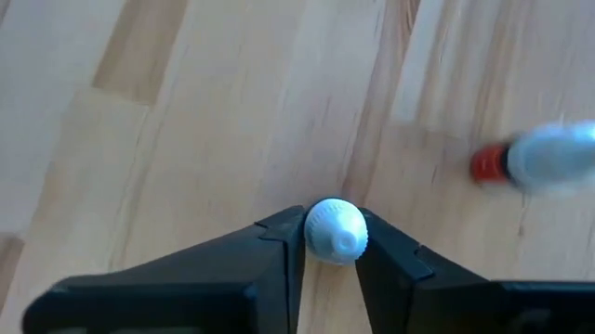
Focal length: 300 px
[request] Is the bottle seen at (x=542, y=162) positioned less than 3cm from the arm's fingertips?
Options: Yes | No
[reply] No
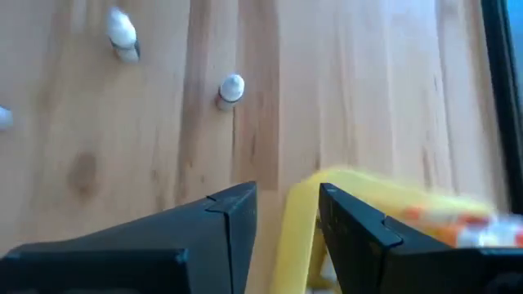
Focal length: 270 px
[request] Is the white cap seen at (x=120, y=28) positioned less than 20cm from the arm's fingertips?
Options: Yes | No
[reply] Yes
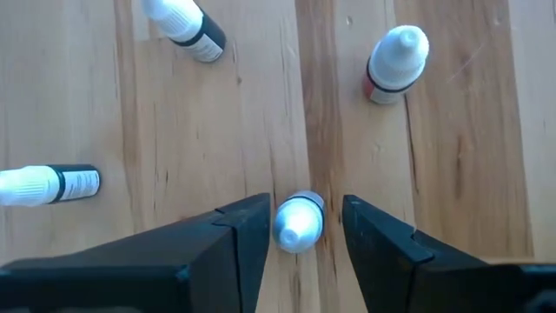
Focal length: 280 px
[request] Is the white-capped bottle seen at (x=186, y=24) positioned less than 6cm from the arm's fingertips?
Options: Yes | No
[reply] No
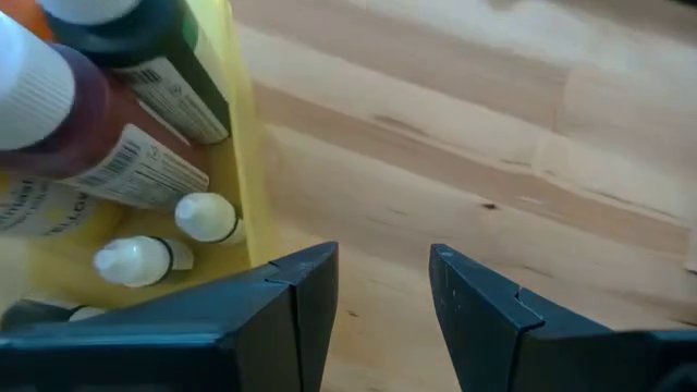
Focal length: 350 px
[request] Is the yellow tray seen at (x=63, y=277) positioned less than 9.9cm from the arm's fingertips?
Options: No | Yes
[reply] No
